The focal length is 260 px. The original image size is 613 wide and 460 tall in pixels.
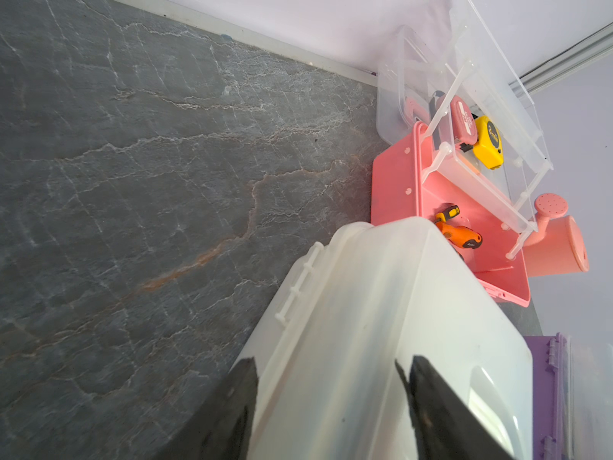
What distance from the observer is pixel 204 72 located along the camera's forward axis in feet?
0.718

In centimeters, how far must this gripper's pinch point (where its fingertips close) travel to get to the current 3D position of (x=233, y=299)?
11.3

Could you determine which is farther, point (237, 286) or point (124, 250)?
point (237, 286)

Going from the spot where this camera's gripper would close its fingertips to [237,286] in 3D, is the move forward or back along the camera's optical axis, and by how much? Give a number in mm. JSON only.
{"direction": "forward", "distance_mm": 99}

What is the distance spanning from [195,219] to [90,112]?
85 mm

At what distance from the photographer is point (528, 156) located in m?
0.330

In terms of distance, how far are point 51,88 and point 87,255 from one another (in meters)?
0.095

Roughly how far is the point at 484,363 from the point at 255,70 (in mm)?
279

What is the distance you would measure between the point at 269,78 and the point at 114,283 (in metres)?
0.210

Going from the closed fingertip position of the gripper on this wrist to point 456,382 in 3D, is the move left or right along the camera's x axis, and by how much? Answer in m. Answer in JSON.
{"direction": "right", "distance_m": 0.059}

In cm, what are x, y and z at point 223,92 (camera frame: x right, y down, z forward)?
(-7.0, -11.0, 22.5)

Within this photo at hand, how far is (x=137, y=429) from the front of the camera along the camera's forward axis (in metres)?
0.149

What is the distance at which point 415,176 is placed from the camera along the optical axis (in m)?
0.247

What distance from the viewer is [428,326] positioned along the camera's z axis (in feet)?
0.349

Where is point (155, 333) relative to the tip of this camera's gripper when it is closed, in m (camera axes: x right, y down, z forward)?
(-0.097, 0.009, 0.068)

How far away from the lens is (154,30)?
204 millimetres

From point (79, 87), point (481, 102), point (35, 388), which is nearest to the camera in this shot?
point (35, 388)

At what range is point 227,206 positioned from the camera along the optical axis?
0.670 ft

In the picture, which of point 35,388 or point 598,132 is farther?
point 598,132

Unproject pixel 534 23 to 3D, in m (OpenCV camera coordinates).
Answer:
(0.370, -0.313, 0.386)

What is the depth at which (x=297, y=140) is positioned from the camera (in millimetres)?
259

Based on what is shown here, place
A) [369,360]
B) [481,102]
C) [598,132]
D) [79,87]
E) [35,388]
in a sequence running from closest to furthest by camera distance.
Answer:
[369,360] → [35,388] → [79,87] → [481,102] → [598,132]

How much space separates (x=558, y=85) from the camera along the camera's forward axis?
50.6 centimetres

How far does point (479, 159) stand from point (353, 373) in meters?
0.335

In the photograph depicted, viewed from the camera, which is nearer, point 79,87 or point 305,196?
point 79,87

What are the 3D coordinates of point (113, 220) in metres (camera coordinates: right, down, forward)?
(-0.115, -0.005, 0.164)

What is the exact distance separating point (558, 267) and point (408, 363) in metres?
0.512
